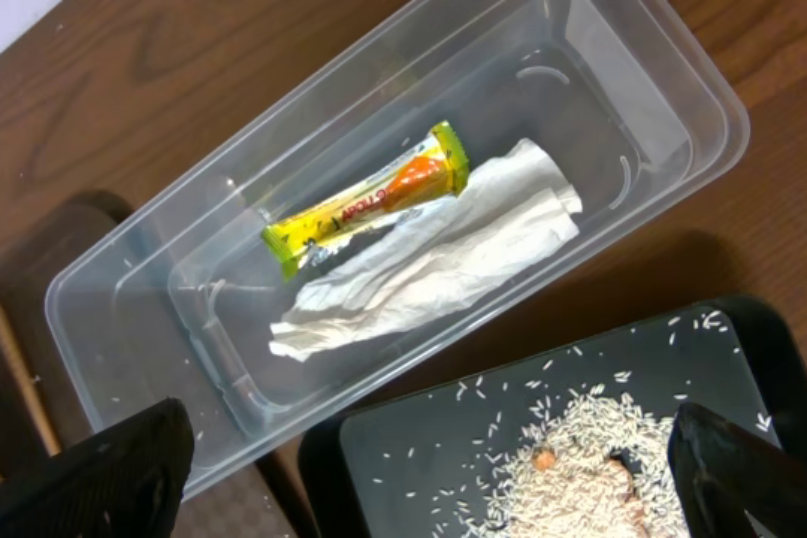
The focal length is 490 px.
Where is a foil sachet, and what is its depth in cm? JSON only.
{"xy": [369, 202], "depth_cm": 29.2}
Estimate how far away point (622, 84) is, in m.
0.249
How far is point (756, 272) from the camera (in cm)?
27.2
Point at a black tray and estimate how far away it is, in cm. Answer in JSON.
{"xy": [759, 372], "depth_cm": 26.4}
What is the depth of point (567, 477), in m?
0.286
